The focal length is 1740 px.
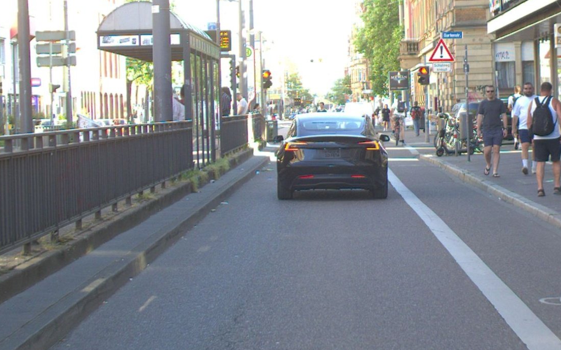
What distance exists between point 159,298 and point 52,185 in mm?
1329

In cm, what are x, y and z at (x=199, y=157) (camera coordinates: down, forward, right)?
(-30, 2881, -133)

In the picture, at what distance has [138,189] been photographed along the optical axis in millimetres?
20446

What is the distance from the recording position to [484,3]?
73.2 meters

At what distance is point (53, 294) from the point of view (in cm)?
1292

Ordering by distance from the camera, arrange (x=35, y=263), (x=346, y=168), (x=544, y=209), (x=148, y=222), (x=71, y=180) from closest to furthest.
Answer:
(x=35, y=263)
(x=71, y=180)
(x=148, y=222)
(x=544, y=209)
(x=346, y=168)

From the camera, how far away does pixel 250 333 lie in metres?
11.9

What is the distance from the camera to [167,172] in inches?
936

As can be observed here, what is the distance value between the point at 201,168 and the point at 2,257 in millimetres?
16696

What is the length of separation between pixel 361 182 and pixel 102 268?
13271 millimetres

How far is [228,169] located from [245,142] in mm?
8888

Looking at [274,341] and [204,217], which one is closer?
[274,341]

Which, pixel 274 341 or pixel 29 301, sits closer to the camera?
pixel 274 341

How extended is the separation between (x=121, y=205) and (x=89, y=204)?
2368 mm

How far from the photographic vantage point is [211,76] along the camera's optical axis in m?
31.8

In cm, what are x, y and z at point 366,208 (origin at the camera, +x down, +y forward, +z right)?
(50, 2619, 129)

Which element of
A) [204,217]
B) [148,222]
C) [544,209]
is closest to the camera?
[148,222]

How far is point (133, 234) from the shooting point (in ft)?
61.1

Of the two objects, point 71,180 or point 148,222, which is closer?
point 71,180

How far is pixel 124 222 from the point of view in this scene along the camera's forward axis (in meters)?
18.2

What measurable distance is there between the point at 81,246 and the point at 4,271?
2657 mm

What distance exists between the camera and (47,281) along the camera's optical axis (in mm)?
13243

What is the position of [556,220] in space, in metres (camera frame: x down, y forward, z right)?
(0.59, 22.72, 3.61)
